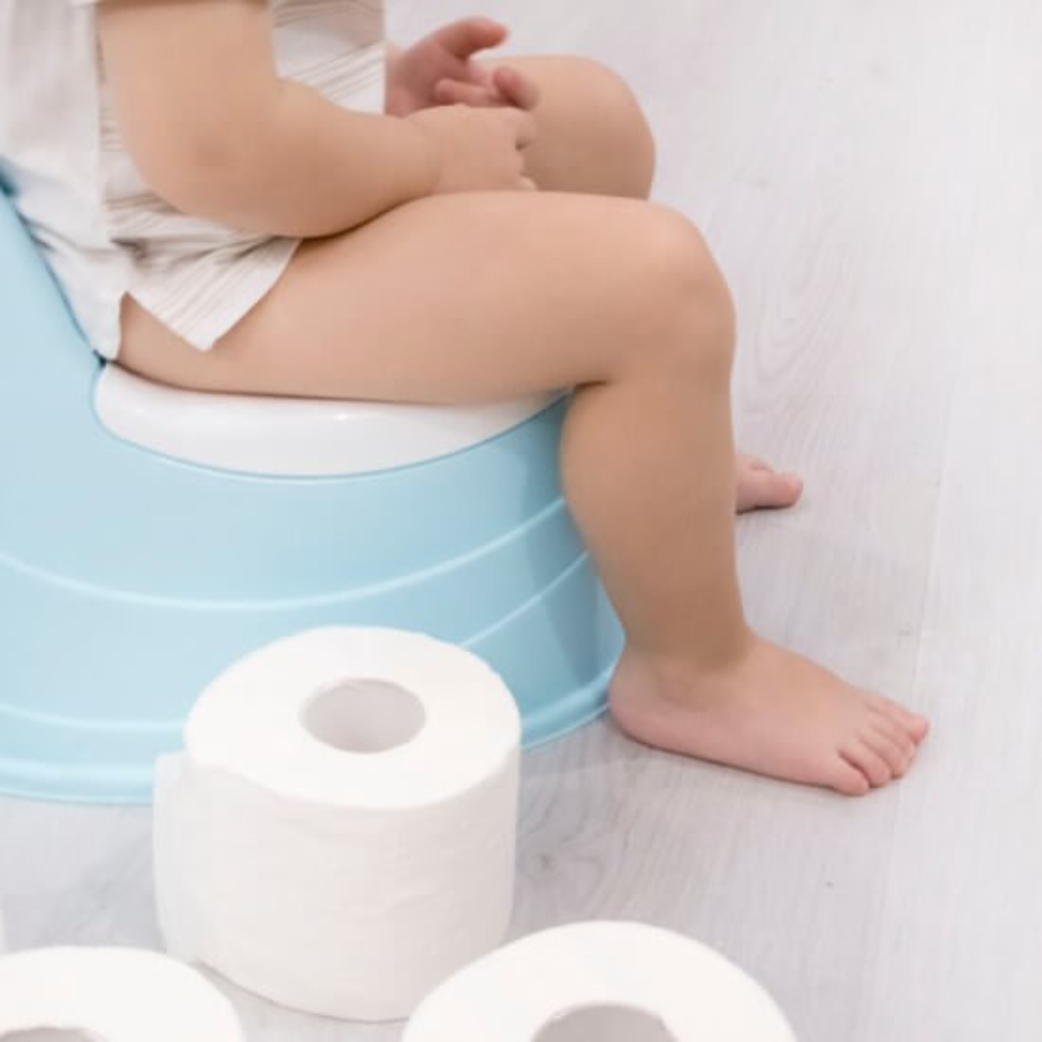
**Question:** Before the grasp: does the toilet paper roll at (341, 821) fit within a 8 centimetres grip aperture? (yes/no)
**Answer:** No.

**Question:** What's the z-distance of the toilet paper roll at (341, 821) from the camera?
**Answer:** 86.7 centimetres.

